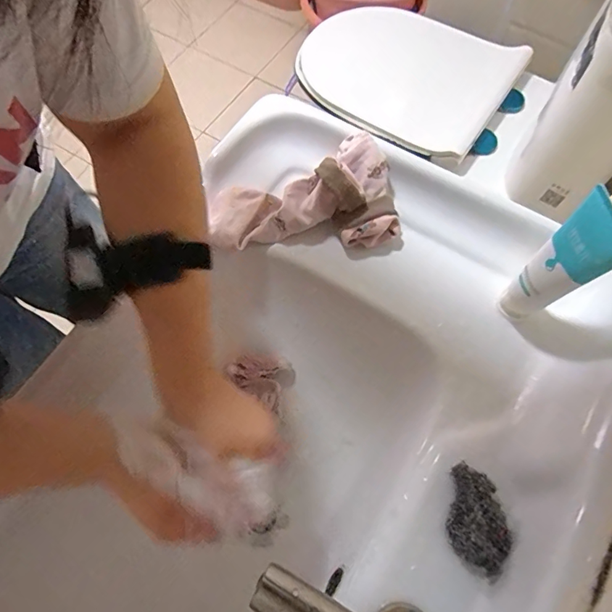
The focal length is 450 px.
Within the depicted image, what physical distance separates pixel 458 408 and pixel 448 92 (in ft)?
3.126

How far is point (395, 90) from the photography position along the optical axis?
116.0 centimetres

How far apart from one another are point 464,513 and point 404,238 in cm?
28.0

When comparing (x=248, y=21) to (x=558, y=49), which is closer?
(x=558, y=49)

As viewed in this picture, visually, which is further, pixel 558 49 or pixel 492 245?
pixel 558 49

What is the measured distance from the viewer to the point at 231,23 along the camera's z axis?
72.71 inches

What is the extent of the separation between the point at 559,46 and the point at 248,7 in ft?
4.007

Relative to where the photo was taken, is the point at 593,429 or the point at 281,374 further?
the point at 281,374

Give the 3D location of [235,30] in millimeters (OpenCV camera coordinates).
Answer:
(-293, -1138, 1842)

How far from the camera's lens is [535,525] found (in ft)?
1.224

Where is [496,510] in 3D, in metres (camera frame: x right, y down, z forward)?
(0.159, 0.170, 0.382)

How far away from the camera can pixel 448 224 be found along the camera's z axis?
1.637 feet

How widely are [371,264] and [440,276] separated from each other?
0.247 ft

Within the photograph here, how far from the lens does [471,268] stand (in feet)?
1.608

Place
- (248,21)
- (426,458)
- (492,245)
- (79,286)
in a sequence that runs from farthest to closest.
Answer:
(248,21) > (492,245) > (426,458) > (79,286)

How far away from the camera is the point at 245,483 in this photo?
0.311m

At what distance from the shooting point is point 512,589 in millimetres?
360

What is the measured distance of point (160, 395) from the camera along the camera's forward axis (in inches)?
12.91

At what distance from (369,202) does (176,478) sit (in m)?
0.334

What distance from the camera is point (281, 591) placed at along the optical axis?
0.280m

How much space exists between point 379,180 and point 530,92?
82.9 centimetres

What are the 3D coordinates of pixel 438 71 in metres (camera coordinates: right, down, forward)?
(0.325, -0.575, 1.114)

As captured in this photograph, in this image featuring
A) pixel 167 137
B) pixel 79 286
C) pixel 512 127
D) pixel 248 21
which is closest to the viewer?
pixel 79 286
